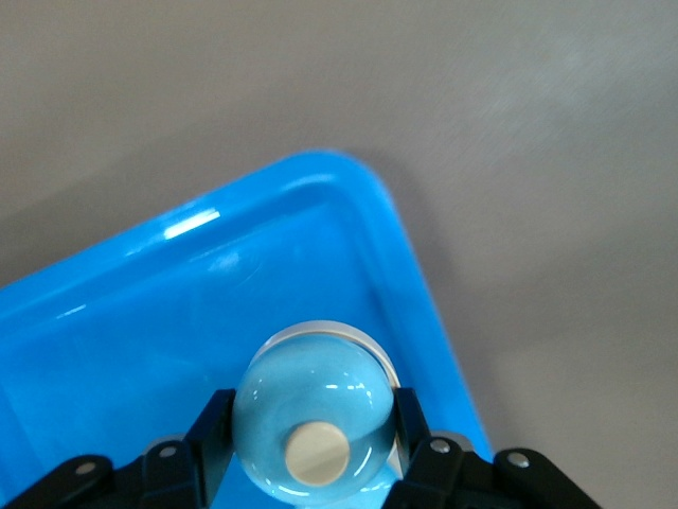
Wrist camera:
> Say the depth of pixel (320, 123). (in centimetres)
21.2cm
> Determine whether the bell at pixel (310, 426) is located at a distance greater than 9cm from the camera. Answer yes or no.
Yes
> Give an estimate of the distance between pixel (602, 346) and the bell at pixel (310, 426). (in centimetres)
16.7cm
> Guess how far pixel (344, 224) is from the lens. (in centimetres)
21.4cm
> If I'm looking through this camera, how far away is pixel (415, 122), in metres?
0.206m
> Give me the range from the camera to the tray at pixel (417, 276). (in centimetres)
18.4cm
